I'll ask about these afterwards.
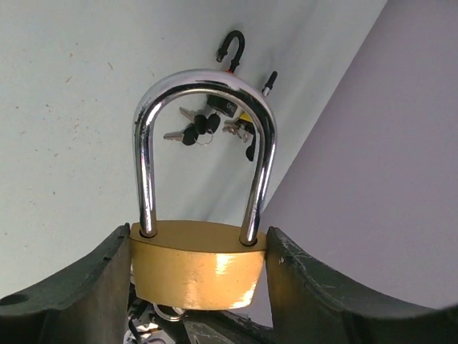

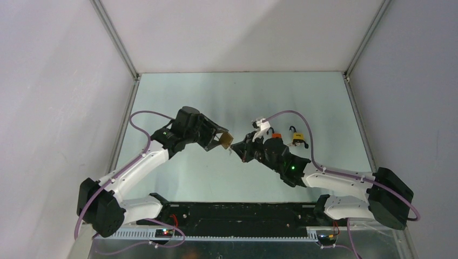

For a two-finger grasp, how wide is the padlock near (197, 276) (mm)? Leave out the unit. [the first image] 48
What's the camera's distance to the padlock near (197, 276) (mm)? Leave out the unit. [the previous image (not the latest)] 132
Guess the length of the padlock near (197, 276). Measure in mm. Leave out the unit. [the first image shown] 88
